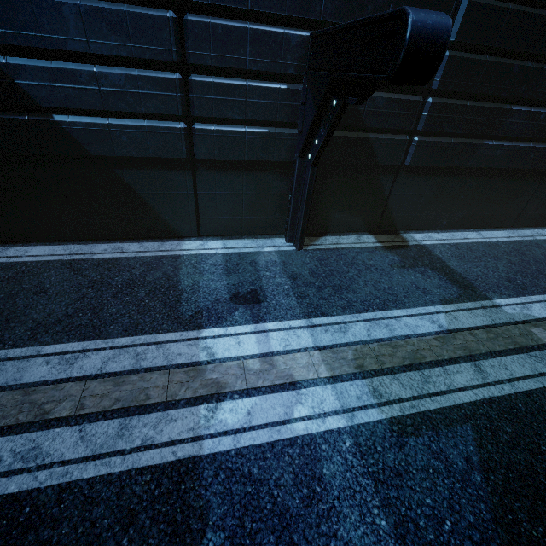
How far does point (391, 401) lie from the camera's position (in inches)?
178

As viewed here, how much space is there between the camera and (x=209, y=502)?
3281mm

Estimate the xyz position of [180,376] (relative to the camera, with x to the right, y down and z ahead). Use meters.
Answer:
(-1.54, 1.73, 4.55)

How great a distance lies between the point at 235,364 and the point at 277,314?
1.53 meters

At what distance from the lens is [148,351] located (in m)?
4.90

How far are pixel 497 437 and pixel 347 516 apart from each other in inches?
108

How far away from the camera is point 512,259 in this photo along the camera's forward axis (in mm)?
8805

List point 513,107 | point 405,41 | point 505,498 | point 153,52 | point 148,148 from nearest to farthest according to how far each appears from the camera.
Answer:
point 405,41 < point 505,498 < point 153,52 < point 148,148 < point 513,107

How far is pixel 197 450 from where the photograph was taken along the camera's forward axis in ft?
12.2

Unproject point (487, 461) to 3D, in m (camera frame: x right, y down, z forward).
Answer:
(3.07, 2.70, 3.91)

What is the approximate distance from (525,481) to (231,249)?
23.5 feet

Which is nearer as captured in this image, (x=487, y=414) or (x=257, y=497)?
(x=257, y=497)

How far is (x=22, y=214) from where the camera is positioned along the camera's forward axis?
6848 millimetres

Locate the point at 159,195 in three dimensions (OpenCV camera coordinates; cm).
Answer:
(-303, -206, 727)

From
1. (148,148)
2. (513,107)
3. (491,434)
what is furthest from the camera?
(513,107)

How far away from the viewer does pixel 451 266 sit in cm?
815

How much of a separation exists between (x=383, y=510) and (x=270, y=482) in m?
1.41

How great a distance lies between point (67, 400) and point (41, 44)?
20.7 feet

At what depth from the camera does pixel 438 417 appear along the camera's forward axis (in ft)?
14.3

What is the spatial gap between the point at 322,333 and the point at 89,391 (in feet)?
13.6

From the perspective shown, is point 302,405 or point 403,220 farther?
point 403,220

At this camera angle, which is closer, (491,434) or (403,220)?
(491,434)

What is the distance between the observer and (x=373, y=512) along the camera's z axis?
3.34m
